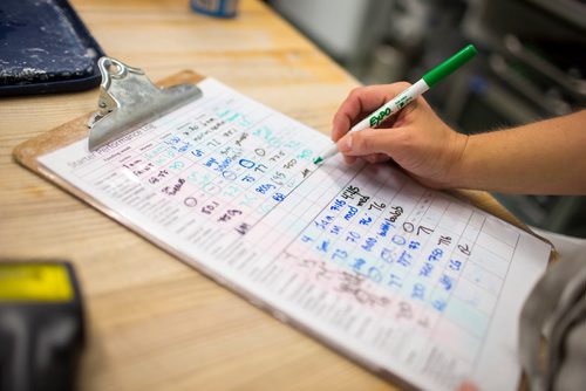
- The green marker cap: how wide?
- 0.4 inches
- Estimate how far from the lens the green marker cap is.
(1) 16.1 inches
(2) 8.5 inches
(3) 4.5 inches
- (1) 16.1 inches
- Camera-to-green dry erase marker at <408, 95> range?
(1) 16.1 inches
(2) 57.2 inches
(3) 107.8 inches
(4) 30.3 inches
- (1) 16.1 inches
